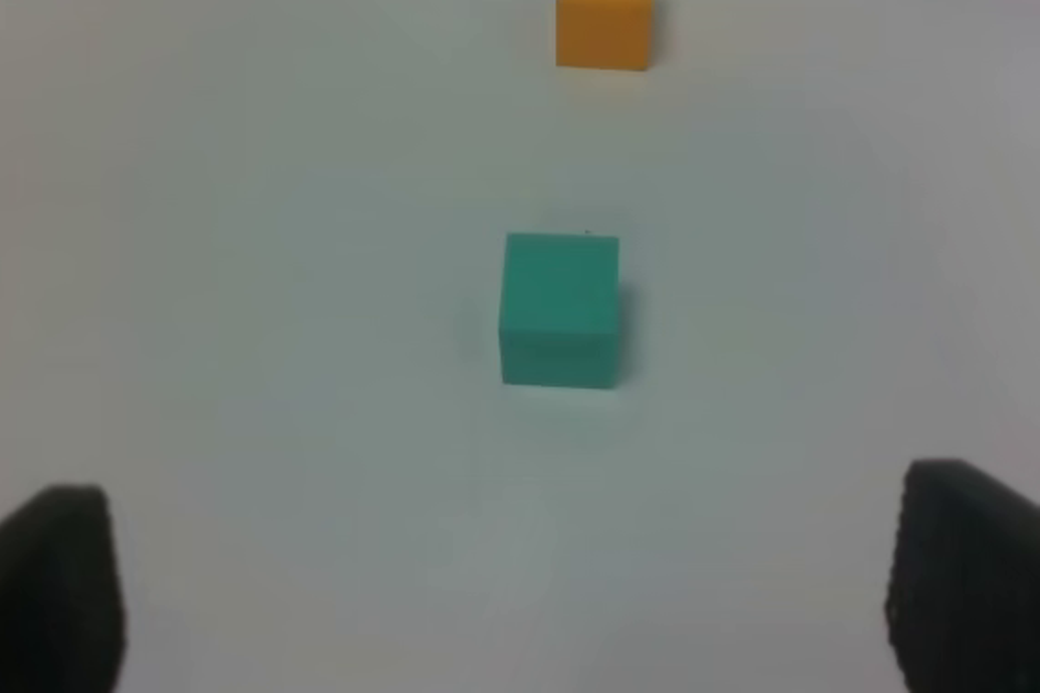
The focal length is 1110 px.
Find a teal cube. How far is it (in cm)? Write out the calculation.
Location: (562, 310)
Edges: (558, 386), (564, 235)
Apparent size = sqrt((564 - 558)**2 + (386 - 235)**2) = 151 px
True size ~ 5.5 cm
Distance = focal length * true size / apparent size = 1110 * 5.5 / 151 = 40.4 cm
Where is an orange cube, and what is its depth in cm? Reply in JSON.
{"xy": [609, 2], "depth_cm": 47.5}
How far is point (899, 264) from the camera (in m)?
0.435
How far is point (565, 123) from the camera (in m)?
0.490
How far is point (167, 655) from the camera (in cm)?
36.2
